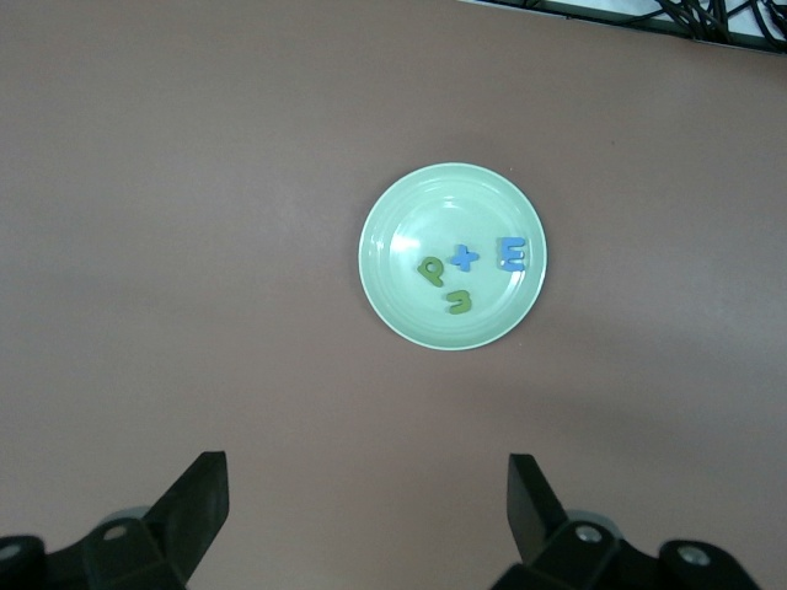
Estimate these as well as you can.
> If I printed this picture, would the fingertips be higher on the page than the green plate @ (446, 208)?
No.
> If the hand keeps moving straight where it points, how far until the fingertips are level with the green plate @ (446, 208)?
Approx. 37.4 cm.
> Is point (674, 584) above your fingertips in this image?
No.
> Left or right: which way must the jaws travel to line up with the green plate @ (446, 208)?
right
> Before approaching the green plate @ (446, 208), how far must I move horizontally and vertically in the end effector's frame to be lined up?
Right: 6.4 cm and up: 13.1 cm.
